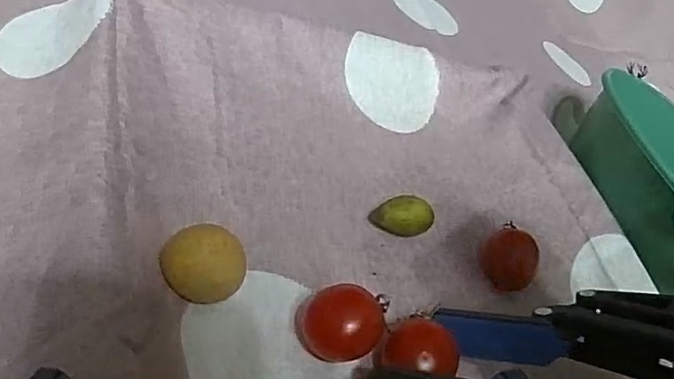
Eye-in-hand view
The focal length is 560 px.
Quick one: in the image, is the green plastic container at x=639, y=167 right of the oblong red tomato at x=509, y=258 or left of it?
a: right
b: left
a
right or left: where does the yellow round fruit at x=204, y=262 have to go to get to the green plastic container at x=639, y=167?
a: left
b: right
b
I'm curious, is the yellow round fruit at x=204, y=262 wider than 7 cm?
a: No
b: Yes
a
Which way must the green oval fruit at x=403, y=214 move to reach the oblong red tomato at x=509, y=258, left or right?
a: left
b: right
b
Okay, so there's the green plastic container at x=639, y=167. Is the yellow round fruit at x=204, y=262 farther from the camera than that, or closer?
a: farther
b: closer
b
